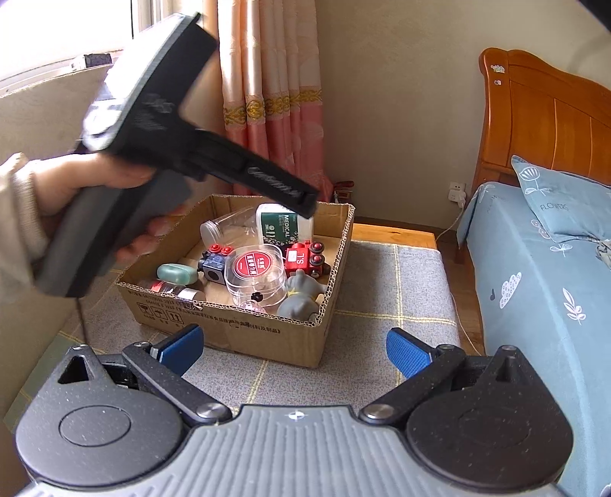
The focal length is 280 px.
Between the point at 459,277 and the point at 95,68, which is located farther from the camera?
the point at 459,277

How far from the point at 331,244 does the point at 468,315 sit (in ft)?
2.870

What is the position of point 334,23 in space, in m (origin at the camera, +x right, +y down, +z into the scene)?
(0.177, -1.066, 0.929)

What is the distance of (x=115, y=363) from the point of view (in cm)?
7.7

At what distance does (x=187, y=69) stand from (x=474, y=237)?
48.27 inches

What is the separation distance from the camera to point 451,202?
129.3cm

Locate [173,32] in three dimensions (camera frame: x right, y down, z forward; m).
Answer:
(-0.058, -0.110, 0.093)

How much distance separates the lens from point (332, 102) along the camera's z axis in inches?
46.28

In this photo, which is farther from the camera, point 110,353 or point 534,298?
point 534,298

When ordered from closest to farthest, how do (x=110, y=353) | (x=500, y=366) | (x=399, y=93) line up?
(x=500, y=366) < (x=110, y=353) < (x=399, y=93)

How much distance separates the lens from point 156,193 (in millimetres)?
164

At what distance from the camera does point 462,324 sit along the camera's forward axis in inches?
38.17

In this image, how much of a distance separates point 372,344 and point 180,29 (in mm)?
339

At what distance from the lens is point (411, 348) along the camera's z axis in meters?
0.108

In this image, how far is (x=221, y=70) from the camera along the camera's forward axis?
2.010ft

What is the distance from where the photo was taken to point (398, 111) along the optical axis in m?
1.115

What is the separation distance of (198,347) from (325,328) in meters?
0.186
